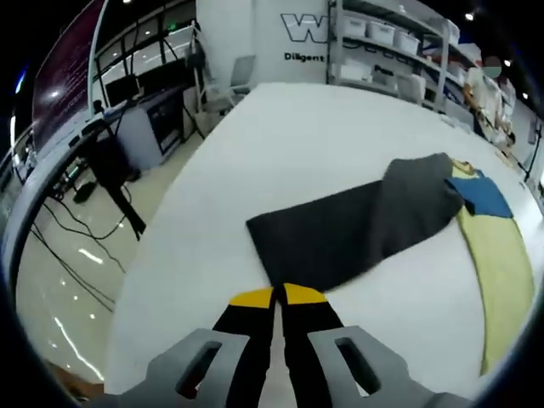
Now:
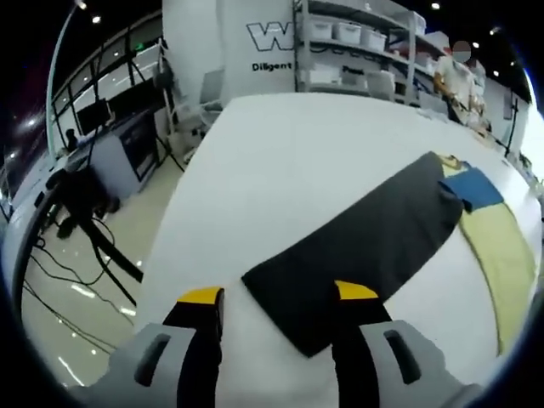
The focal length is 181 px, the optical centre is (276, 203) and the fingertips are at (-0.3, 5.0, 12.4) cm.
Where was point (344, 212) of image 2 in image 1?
[349, 190]
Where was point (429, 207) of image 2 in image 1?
[429, 198]
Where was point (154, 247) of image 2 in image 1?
[167, 194]
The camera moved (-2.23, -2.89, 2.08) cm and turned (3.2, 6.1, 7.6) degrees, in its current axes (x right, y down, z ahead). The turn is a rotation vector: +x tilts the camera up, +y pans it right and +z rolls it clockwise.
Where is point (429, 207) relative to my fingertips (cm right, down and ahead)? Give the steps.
Same point in image 1: (429, 198)
Lens distortion: too large to triangulate
Depth by eye: about 17.9 cm
Right of the camera: about 20.8 cm
Down from the camera: about 0.6 cm
From the fingertips = (right, down, depth) - fingertips = (20.8, 0.6, 17.9) - (-0.3, 5.0, 12.4) = (21.1, -4.4, 5.5) cm
Would closing now pinch that exact spot? no
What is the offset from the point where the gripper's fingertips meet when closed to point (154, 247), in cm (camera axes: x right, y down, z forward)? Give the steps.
Same point in image 1: (167, 194)
Lens distortion: too large to triangulate
Depth by eye: about 17.0 cm
Right of the camera: about -14.1 cm
Down from the camera: about 5.1 cm
From the fingertips = (right, down, depth) - fingertips = (-14.1, 5.1, 17.0) - (-0.3, 5.0, 12.4) = (-13.8, 0.1, 4.6) cm
Would closing now pinch that exact spot? no
